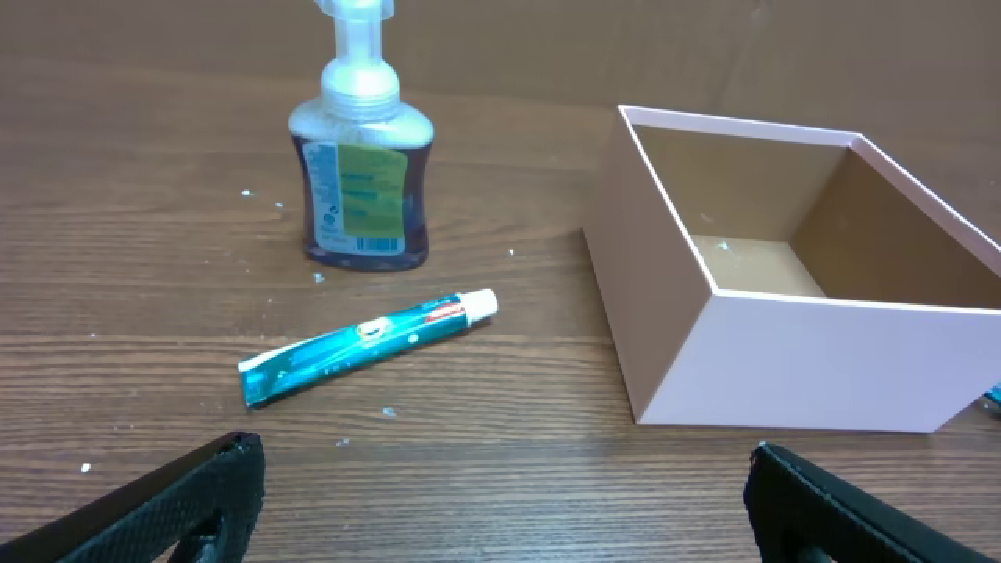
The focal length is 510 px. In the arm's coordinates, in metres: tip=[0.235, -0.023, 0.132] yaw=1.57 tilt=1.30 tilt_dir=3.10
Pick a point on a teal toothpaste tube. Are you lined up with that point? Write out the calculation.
Teal toothpaste tube: at (315, 360)
Where the gripper would land if lowered vertically: below the image
Gap right in the image ≈ -0.079 m
Gap up in the image ≈ 0.125 m
Image right, in the arm's axes = (cos(yaw), sin(yaw)) = (cos(1.57), sin(1.57)) = (0.001, 1.000)
Image up, in the arm's axes = (-sin(yaw), cos(yaw)) = (-1.000, 0.001)
Move = gap right × image right + gap up × image up = -0.079 × (0.001, 1.000) + 0.125 × (-1.000, 0.001) = (-0.125, -0.079) m
Goal = tip + move = (0.235, -0.023) + (-0.125, -0.079) = (0.110, -0.102) m
Distance to move = √((-0.125)² + (-0.079)²) = 0.148 m
Lined up (within 0.02 m)? 0.148 ≥ 0.02, so no
